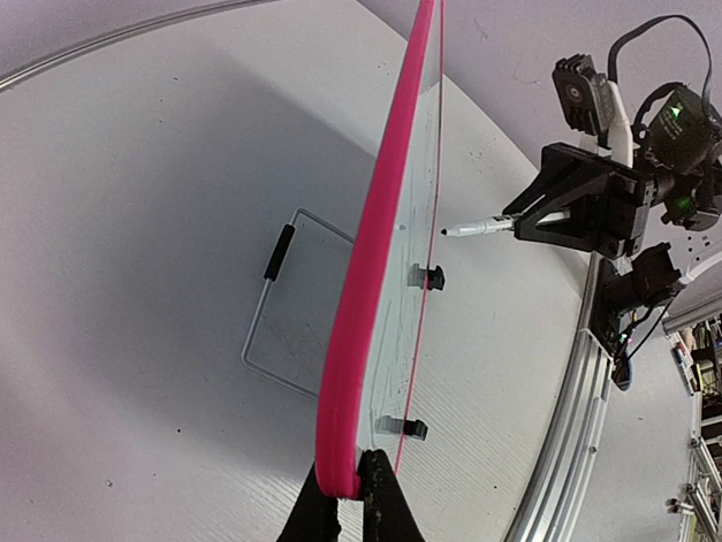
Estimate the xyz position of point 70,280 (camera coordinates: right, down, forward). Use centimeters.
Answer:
(-22.1, 0.8, 24.3)

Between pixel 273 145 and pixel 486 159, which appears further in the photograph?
pixel 486 159

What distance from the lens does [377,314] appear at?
0.06 meters

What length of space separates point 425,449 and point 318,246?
21.4cm

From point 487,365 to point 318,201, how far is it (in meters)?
0.25

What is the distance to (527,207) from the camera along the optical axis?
0.25m

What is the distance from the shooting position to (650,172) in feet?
0.87

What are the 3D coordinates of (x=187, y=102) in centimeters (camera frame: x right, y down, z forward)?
(-18.2, -17.6, 35.7)

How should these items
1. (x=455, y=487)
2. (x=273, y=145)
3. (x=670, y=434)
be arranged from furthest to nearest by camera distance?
(x=670, y=434)
(x=273, y=145)
(x=455, y=487)

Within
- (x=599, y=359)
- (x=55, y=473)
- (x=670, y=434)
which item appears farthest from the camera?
(x=670, y=434)

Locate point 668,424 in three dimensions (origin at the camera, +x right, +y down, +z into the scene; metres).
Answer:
(0.622, 0.311, 0.583)

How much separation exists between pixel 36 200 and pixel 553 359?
23.74 inches

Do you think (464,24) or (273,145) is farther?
(464,24)

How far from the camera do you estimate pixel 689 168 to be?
9.81 inches

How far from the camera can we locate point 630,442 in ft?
1.60

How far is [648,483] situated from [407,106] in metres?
0.74

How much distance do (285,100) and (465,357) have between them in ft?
1.16

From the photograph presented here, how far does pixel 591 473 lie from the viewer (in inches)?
16.32

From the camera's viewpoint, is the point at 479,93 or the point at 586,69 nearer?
the point at 586,69

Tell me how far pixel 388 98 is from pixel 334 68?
89mm

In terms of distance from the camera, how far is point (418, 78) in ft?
0.31

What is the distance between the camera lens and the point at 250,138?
0.38 m

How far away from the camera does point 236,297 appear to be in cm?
30.7
